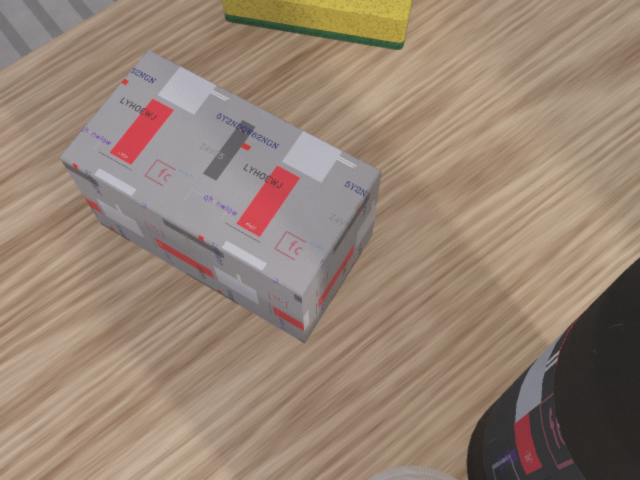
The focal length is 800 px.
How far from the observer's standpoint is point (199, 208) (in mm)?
337

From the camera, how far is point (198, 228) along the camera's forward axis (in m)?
0.33

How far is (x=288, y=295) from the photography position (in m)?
0.33

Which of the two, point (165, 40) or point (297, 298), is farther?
point (165, 40)

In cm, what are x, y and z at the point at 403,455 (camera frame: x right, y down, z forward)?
(3.9, 10.0, 36.9)

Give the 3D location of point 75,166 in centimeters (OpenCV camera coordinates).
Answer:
(-10.6, -3.2, 34.6)

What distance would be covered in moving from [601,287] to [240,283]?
0.598 ft

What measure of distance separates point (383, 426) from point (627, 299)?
0.20 metres

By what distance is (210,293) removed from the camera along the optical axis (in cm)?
40.0

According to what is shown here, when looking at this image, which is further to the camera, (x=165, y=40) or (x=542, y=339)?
(x=165, y=40)

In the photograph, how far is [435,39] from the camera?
0.46m

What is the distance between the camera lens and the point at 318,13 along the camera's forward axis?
17.32 inches

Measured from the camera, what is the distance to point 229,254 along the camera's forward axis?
330 millimetres

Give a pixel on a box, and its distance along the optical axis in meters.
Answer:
[226, 192], 0.340 meters

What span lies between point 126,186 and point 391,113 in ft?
0.54

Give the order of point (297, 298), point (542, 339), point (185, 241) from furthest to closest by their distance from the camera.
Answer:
point (542, 339) > point (185, 241) > point (297, 298)

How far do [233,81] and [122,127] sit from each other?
0.364 ft

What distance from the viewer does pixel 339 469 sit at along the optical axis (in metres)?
0.37
